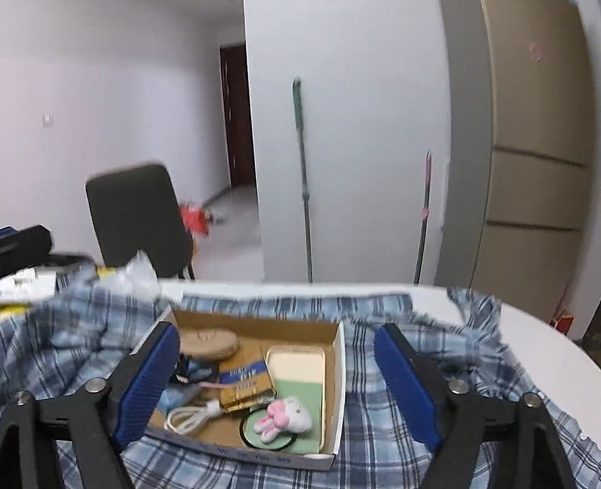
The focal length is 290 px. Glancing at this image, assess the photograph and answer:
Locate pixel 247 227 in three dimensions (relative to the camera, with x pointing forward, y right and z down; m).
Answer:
(2.815, -0.510, -0.163)

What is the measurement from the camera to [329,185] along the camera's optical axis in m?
1.368

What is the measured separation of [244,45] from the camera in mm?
3341

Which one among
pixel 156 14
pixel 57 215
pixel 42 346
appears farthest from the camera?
pixel 156 14

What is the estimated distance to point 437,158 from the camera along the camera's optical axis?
1229 millimetres

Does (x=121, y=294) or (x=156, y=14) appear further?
(x=156, y=14)

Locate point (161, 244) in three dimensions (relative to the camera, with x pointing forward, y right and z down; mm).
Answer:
(1115, -574, -3)

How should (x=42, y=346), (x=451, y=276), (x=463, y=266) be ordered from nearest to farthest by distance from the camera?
(x=42, y=346)
(x=463, y=266)
(x=451, y=276)

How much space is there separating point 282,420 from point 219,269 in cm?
196.4

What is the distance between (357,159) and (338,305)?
997mm

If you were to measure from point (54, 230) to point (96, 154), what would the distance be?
65.4cm

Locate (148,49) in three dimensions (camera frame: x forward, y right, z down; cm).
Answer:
(200.7, -136.8, -183.9)

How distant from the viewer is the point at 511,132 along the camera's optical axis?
0.704 m

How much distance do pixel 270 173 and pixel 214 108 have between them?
276.7 cm

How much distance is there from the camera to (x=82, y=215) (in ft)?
5.228

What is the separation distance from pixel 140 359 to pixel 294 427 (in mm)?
184

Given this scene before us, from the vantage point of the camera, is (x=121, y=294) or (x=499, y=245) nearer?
(x=121, y=294)

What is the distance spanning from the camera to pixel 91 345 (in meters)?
0.309

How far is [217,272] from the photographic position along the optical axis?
81.20 inches

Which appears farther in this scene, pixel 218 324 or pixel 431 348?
pixel 218 324

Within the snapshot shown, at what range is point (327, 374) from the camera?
32.3 cm

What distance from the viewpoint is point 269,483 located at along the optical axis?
196 millimetres

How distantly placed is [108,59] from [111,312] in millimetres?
2291
